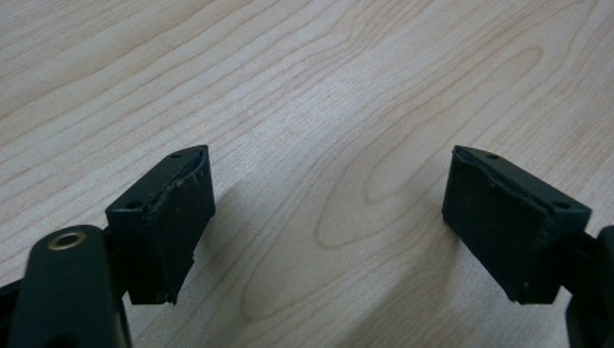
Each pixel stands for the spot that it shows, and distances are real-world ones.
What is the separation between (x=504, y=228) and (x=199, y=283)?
0.268 ft

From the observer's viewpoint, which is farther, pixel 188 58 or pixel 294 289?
pixel 188 58

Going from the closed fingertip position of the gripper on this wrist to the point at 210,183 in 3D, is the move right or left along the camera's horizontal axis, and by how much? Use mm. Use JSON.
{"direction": "left", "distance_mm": 37}

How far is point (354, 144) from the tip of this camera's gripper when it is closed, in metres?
0.01

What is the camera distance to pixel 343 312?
0.09 meters

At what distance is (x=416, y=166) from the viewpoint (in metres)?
0.11

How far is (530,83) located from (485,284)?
0.277 feet

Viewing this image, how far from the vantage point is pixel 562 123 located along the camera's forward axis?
0.12m

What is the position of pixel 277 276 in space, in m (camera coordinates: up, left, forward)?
(-0.030, 0.009, 0.094)

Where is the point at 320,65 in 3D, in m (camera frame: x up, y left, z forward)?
(0.044, -0.006, 0.128)

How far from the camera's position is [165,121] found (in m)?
0.12

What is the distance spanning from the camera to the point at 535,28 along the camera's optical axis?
0.14 meters

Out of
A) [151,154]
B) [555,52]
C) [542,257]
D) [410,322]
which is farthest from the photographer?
[555,52]

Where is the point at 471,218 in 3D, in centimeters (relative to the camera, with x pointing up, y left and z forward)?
(-1.1, -4.1, 7.9)

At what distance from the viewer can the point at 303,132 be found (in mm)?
114

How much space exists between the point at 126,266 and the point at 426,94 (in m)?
0.11

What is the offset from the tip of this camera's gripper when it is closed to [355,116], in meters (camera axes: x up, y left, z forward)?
(0.023, -0.008, 0.006)

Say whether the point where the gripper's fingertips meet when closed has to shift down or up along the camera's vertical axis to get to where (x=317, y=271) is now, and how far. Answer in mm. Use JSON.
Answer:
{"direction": "down", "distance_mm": 27}

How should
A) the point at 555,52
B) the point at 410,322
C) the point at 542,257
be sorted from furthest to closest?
the point at 555,52
the point at 410,322
the point at 542,257

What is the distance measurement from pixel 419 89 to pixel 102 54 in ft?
0.43

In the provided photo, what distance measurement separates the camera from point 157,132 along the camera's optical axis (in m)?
0.11

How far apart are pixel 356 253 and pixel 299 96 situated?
0.06 meters

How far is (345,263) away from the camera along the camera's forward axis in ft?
0.31

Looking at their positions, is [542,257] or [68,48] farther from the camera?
[68,48]

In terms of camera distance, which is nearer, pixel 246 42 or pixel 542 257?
pixel 542 257

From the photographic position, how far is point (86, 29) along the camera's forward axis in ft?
0.45
